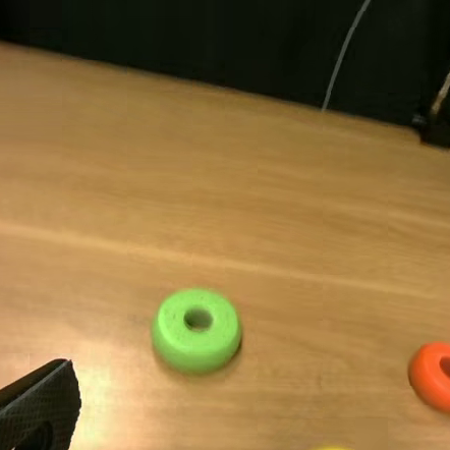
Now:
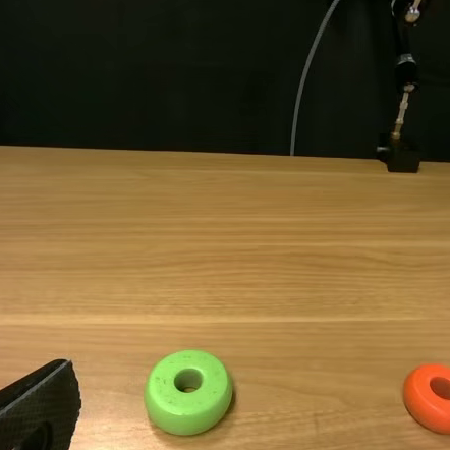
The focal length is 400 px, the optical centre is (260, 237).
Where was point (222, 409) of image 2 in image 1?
[228, 354]
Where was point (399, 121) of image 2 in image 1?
[442, 93]
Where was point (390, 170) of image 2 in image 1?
[423, 143]
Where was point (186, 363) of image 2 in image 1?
[198, 303]
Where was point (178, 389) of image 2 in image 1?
[187, 327]
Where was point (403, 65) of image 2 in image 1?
out of view
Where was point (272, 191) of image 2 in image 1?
[299, 145]
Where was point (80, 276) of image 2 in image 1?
[96, 199]
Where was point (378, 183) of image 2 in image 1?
[408, 155]
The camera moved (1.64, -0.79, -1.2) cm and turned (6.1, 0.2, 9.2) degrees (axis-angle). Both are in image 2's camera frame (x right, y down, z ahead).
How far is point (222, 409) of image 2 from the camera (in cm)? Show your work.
Same point in image 1: (228, 354)
Lens distortion: small
Corrected for the turn = (228, 354) rotated by (-6.1, -0.2, -9.2) degrees = (249, 406)
Disparity in x = 249 - 222 = 27 px
Pixels from centre = 249 - 260 = -11 px
Depth = (focal length * move right - pixels from centre * move ahead) / disparity = (400 * 1.64 - (-11) * (-1.2)) / 27 = (656 - 13.2) / 27 = 642.8 / 27 = 23.8 cm
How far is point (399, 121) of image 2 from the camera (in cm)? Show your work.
Same point in image 1: (442, 93)
Lens distortion: small
Corrected for the turn = (442, 93) rotated by (-6.1, -0.2, -9.2) degrees = (413, 114)
Disparity in x = 413 - 399 = 14 px
Pixels from centre = 413 - 260 = 153 px
Depth = (focal length * move right - pixels from centre * move ahead) / disparity = (400 * 1.64 - 153 * (-1.2)) / 14 = (656 - (-183.6)) / 14 = 839.6 / 14 = 60.0 cm
